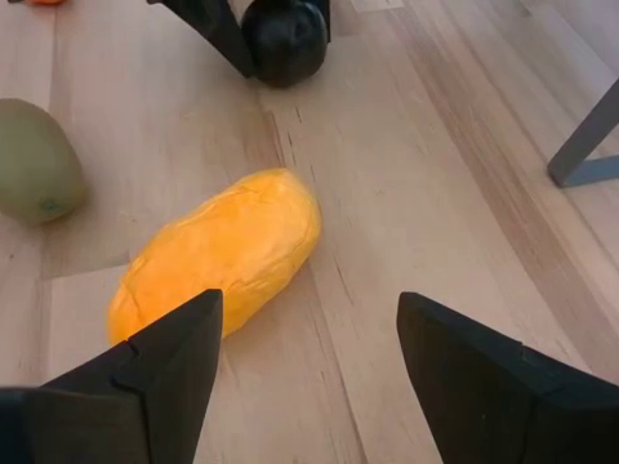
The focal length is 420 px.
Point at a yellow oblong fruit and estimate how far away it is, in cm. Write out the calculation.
Position in the image: (235, 249)
Opposite edges: (170, 223), (253, 314)
Size in the image = √((253 − 170)² + (314 − 223)²) = 123 px
Physical size ≈ 5.3 cm
Depth = focal length × physical size / size in the image = 420 × 5.3 / 123 = 18.1 cm
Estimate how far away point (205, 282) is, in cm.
16.4
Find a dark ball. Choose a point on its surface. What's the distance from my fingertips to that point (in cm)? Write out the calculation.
Where the fingertips would meet: pixel (320, 305), depth ≈ 10.9 cm
Dark ball: pixel (284, 23), depth ≈ 25.1 cm
Ahead = object depth − fingertip depth = 25.1 − 10.9 = 14.2 cm
Right of the fingertips ≈ -0.8 cm
Down from the fingertips ≈ -14.6 cm
Straight-line distance = √(ahead² + right² + down²) = √(14.2² + (-0.8)² + (-14.6)²) = 20.4 cm
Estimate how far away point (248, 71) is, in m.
0.27
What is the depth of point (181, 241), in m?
0.17
